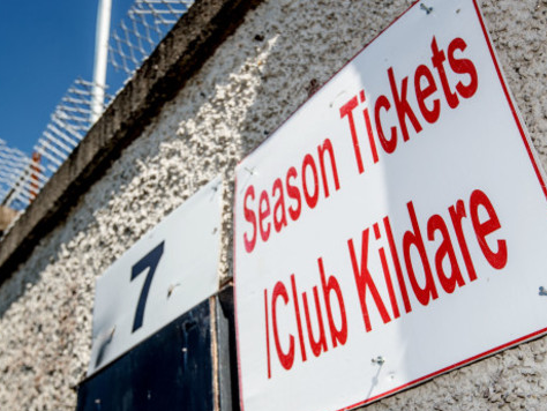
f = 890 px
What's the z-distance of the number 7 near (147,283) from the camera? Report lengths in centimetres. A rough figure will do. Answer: 219 centimetres
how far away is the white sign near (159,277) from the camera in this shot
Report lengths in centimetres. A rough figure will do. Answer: 215 centimetres
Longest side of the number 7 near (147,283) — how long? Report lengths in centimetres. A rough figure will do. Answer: 23 centimetres
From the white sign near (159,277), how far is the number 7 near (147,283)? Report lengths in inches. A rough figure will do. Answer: 2 inches
